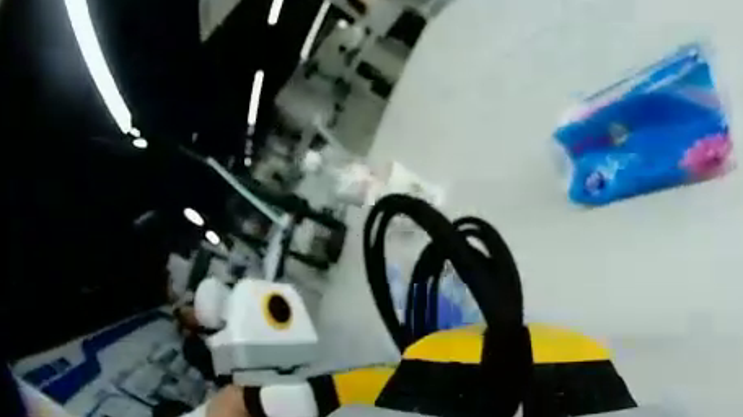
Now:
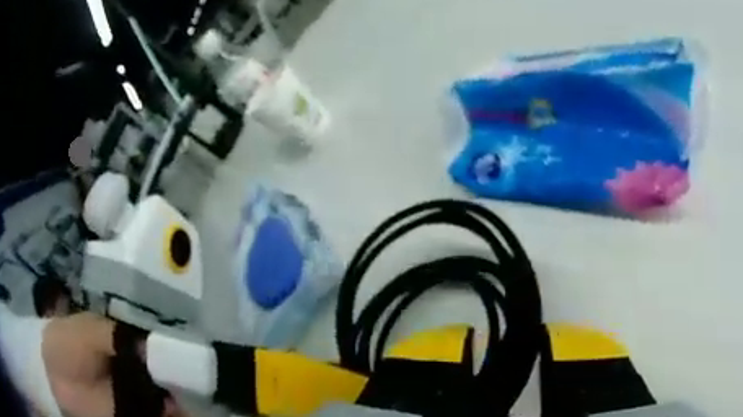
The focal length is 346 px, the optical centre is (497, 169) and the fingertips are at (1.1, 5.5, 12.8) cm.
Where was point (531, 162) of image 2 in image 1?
[625, 167]
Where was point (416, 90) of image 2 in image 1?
[511, 147]
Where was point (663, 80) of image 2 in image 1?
[692, 78]
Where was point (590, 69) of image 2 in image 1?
[642, 89]
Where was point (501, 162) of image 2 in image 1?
[603, 175]
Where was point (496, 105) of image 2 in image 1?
[586, 137]
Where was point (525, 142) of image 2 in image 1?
[616, 156]
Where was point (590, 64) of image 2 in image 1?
[641, 86]
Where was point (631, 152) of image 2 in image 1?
[688, 135]
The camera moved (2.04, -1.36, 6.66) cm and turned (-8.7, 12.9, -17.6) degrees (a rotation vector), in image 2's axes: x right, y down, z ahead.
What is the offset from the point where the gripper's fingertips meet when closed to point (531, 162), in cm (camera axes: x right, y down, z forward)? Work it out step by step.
Same point in image 1: (625, 167)
Lens distortion: too large to triangulate
Estimated depth ≈ 17.8 cm
Right of the camera = (x - centre x) × depth / focal length = (531 - 497) × 17.8 / 346 = 1.7 cm
Down from the camera = (y - centre y) × depth / focal length = (162 - 169) × 17.8 / 346 = -0.4 cm
Offset = (right, down, depth) - fingertips = (1.7, -0.4, 17.8) - (1.1, 5.5, 12.8) = (0.6, -5.9, 5.0) cm
Between the fingers? no
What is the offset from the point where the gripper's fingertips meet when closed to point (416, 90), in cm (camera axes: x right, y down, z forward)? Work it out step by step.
Same point in image 1: (511, 147)
Lens distortion: too large to triangulate
Estimated depth ≈ 28.8 cm
Right of the camera ≈ -7.0 cm
Down from the camera ≈ -6.8 cm
Offset = (right, down, depth) - fingertips = (-7.0, -6.8, 28.8) - (1.1, 5.5, 12.8) = (-8.1, -12.3, 16.0) cm
Between the fingers? no
